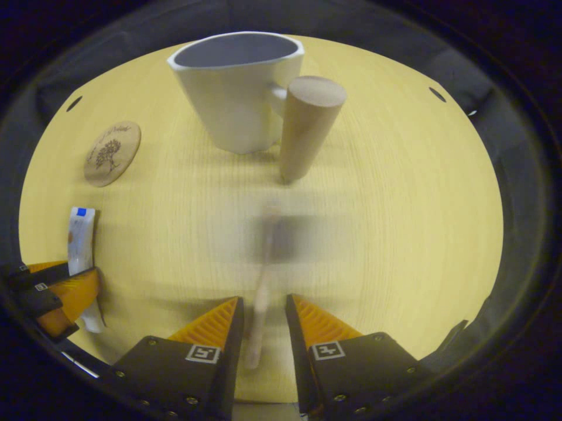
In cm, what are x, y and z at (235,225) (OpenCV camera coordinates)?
(-3.3, 1.2, 13.7)

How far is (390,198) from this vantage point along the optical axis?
0.155m

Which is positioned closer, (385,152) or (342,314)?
(342,314)

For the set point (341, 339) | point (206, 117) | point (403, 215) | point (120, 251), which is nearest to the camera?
point (341, 339)

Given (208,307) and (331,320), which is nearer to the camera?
(331,320)

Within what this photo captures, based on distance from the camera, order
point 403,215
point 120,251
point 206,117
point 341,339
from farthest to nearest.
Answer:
1. point 403,215
2. point 120,251
3. point 206,117
4. point 341,339

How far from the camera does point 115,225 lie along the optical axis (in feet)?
0.410

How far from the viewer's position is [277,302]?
129mm

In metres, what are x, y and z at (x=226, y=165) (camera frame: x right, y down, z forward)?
(-0.042, -0.042, 0.145)

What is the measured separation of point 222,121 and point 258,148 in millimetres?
47

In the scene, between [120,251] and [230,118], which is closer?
[230,118]

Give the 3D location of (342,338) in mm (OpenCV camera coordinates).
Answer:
(35, 72, 74)

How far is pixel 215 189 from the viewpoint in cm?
14.1

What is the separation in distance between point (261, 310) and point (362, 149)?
7.00 inches

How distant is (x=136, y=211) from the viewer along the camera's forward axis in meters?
0.130

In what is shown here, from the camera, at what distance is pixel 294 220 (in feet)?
0.468

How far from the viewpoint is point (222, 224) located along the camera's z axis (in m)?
0.136

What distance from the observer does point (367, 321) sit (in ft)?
0.436

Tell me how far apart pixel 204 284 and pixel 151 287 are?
5.0 cm

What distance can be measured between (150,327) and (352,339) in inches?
6.51

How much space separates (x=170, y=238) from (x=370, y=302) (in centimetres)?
17.7

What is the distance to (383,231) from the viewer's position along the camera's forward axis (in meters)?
0.149

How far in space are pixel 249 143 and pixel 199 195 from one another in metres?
0.058
